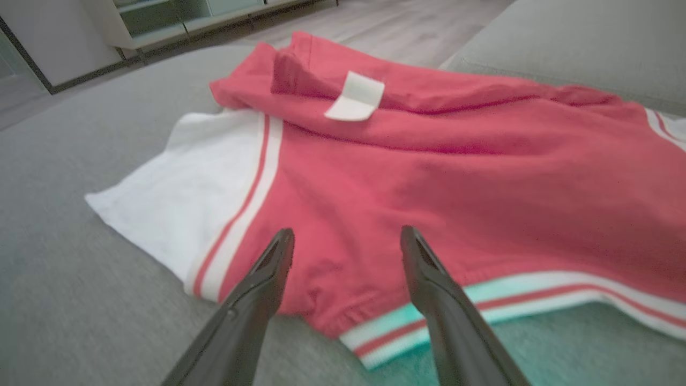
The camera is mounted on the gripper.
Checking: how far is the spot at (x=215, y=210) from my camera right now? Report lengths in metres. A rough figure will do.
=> About 0.16m
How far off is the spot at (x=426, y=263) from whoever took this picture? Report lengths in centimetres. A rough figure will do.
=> About 8cm
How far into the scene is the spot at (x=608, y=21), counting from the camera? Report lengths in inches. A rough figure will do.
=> About 19in
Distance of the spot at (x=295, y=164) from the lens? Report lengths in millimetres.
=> About 165mm
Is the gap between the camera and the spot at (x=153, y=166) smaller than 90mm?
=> No
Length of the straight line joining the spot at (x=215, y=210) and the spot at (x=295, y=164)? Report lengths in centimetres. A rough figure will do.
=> About 5cm
